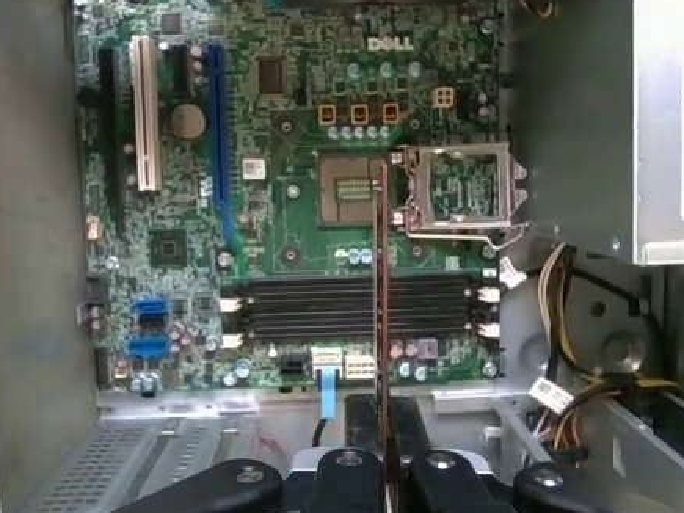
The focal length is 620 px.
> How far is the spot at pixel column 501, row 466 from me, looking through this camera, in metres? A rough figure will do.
0.39 m.
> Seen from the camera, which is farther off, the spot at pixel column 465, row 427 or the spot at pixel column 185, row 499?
The spot at pixel column 465, row 427.
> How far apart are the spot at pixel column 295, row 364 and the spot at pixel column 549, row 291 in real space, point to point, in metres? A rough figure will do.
0.16 m.
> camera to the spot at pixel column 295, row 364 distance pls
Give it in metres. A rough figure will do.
0.36 m.
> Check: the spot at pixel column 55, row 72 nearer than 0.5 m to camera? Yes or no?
Yes.
